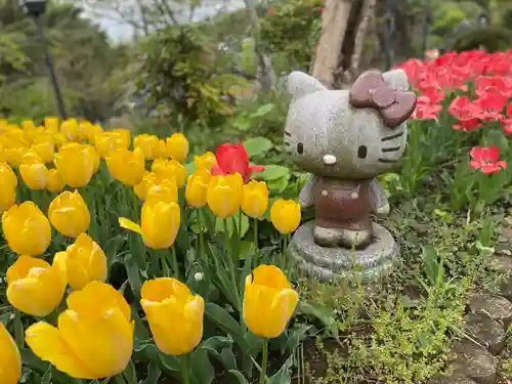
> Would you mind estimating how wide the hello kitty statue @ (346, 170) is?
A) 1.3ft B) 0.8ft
B) 0.8ft
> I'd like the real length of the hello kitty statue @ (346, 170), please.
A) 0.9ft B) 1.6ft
B) 1.6ft
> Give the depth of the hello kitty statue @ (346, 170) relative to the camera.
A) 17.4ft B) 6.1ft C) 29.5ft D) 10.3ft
B) 6.1ft
